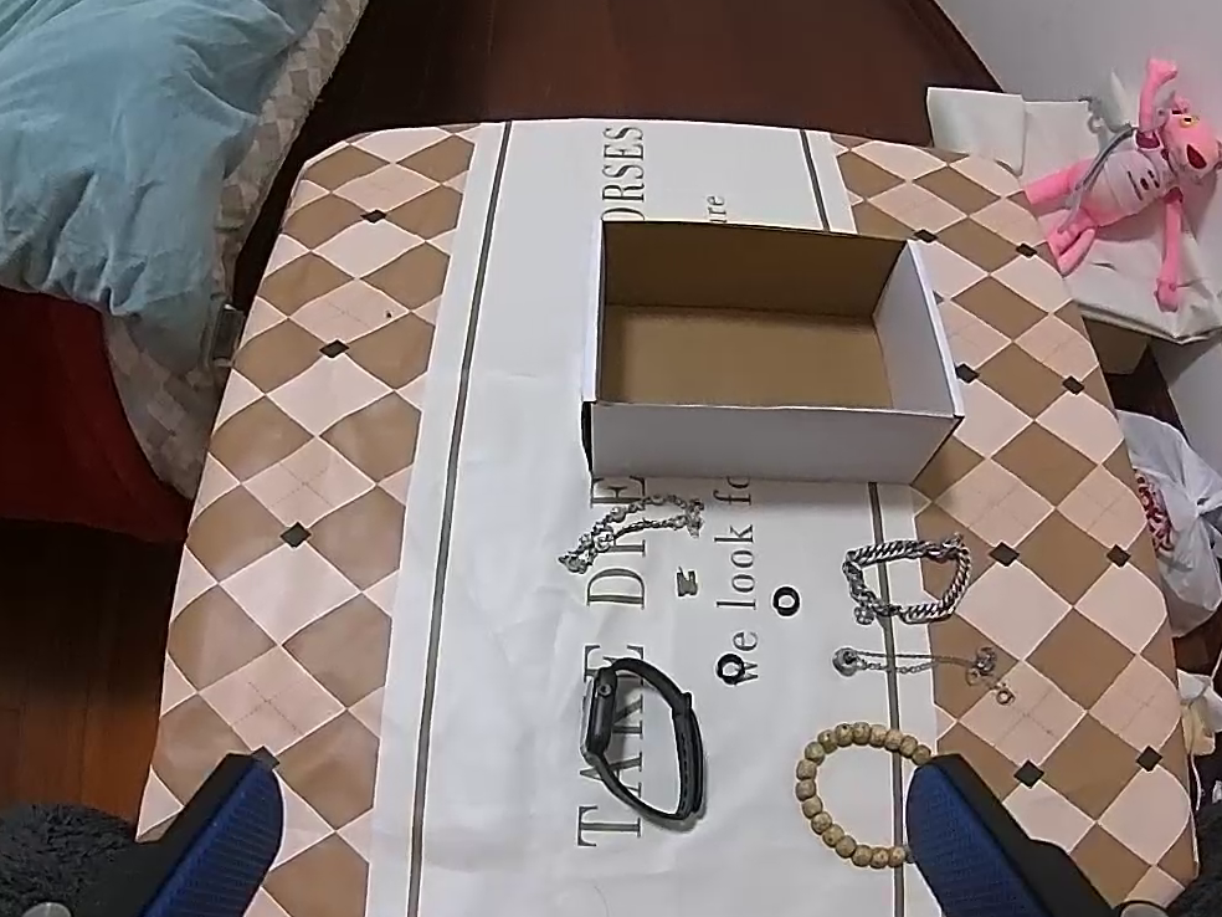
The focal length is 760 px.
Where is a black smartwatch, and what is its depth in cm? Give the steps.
Location: (600, 688)
Edges: (581, 742), (701, 742)
Apparent span = 701 - 581 = 120 px
Real span: about 5.4 cm
Depth = focal length * real span / apparent span = 760 * 5.4 / 120 = 34.2 cm
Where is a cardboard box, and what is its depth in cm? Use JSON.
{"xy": [745, 352], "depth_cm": 42.4}
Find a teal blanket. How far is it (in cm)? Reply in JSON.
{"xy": [27, 93], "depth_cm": 34.4}
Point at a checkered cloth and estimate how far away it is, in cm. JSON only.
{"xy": [297, 526], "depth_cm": 38.7}
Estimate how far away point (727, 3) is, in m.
1.361
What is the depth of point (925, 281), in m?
0.358
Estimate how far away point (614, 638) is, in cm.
36.1
